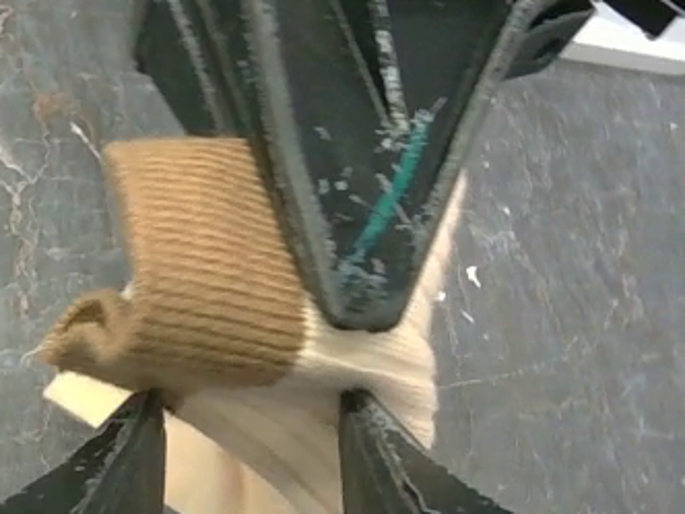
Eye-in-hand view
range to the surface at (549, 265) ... 47 centimeters.
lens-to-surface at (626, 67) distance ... 56 centimeters.
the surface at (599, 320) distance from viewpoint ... 48 centimeters.
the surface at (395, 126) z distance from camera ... 15 centimeters.
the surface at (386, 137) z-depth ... 14 centimeters.
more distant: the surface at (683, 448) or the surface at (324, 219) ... The surface at (683, 448).
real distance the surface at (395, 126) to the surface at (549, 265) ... 34 centimeters.
